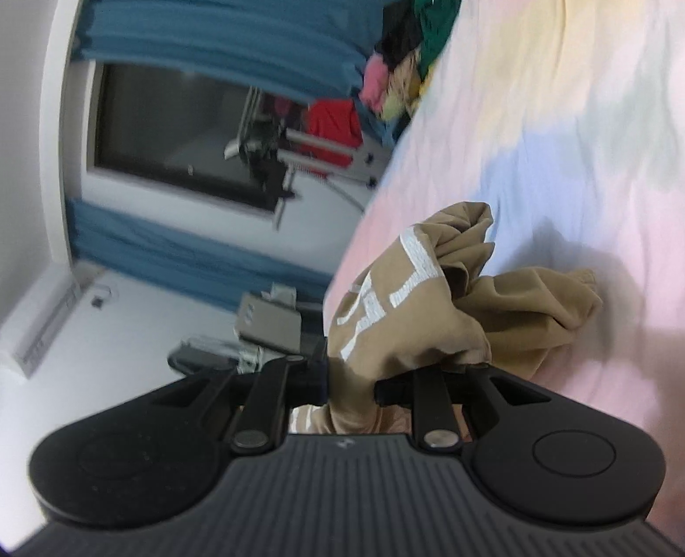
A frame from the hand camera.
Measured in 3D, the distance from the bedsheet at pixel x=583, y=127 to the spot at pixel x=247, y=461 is 34cm.
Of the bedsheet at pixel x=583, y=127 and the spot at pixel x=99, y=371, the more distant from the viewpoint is the spot at pixel x=99, y=371.
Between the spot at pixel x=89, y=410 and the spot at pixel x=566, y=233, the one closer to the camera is the spot at pixel x=566, y=233.
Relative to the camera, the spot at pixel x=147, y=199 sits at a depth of 187cm.
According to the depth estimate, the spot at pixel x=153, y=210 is 192cm from the camera.
